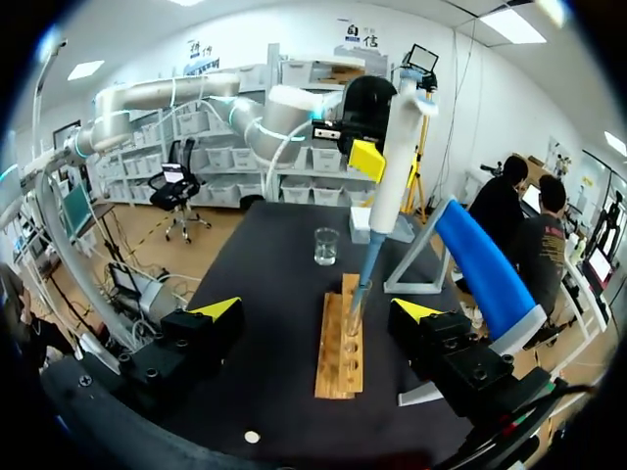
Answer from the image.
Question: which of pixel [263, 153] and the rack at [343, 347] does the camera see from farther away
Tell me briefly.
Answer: I think pixel [263, 153].

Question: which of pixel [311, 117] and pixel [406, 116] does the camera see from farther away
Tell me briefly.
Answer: I think pixel [311, 117].

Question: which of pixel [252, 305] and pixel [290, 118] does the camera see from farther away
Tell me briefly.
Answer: I think pixel [252, 305].

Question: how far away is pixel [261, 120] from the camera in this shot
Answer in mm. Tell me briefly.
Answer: Somewhere near 364 millimetres.

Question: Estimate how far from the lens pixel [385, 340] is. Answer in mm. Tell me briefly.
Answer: Roughly 367 millimetres from the viewpoint.

